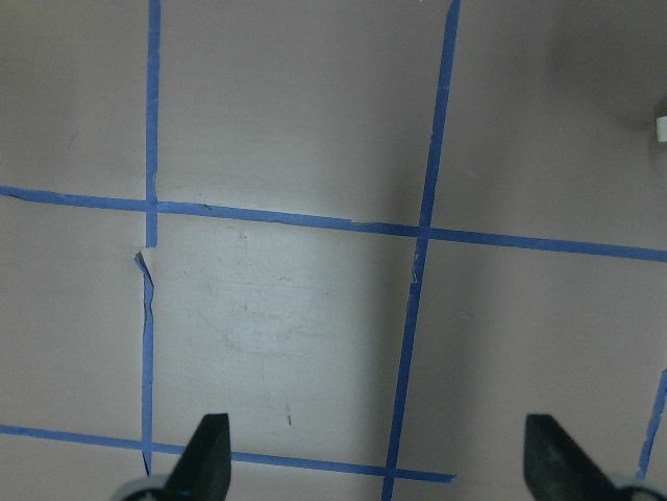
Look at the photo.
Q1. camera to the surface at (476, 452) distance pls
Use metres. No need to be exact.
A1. 0.47

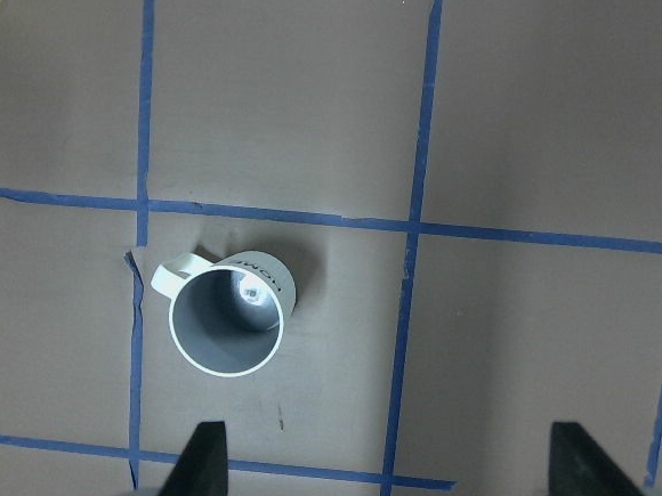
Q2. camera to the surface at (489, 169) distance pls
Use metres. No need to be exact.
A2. 0.45

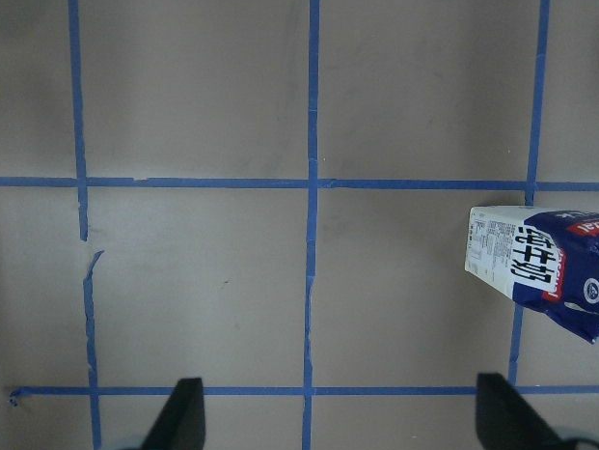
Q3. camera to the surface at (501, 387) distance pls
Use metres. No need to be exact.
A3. 0.13

